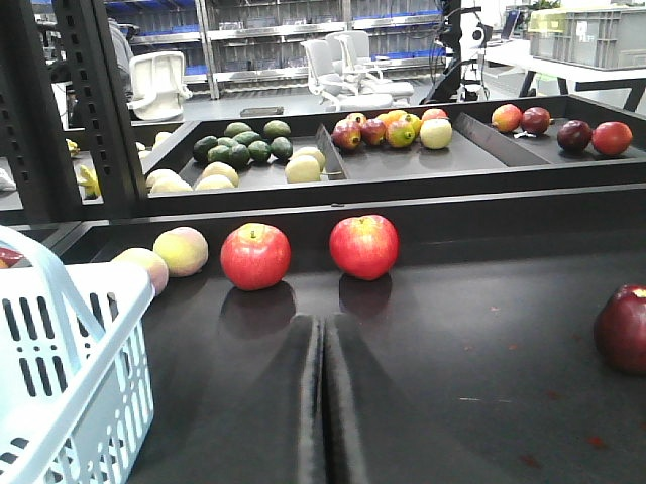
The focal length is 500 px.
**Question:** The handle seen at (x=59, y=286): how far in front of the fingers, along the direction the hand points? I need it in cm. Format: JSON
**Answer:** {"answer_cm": 17.4}

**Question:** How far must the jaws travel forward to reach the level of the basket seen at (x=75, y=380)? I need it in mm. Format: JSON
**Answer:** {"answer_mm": 160}

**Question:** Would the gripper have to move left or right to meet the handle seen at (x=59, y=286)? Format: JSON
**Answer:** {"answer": "left"}

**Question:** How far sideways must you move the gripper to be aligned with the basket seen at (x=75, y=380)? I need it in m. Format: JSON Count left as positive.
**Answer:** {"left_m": 0.152}

